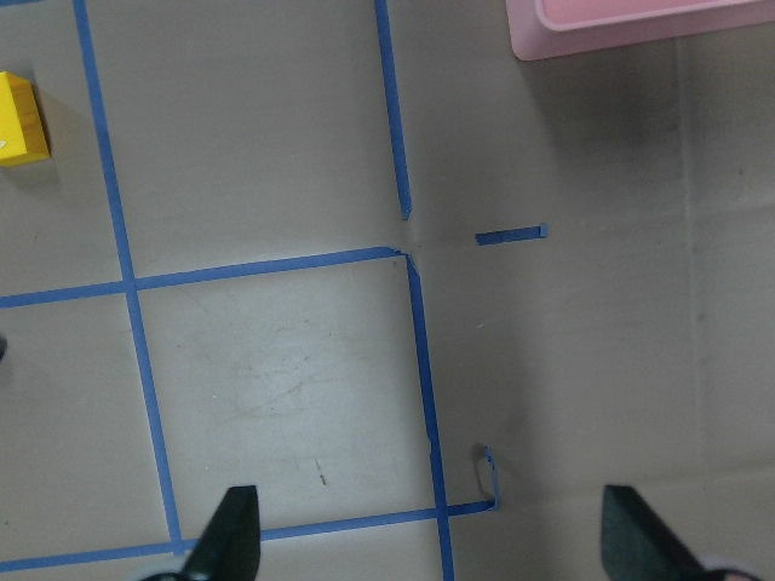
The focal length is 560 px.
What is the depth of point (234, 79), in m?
0.457
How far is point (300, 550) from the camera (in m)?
0.506
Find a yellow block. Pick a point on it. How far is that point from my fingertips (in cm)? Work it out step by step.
Where the fingertips would meet: at (434, 494), depth ≈ 16.0 cm
Yellow block: at (22, 139), depth ≈ 43.0 cm
Forward = object depth − fingertip depth = 43.0 − 16.0 = 27.0 cm
Right of the fingertips ≈ -29.6 cm
Down from the fingertips ≈ -17.5 cm
Straight-line distance = √(forward² + right² + down²) = √(27.0² + (-29.6)² + (-17.5)²) = 43.7 cm
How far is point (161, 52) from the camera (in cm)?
45.4
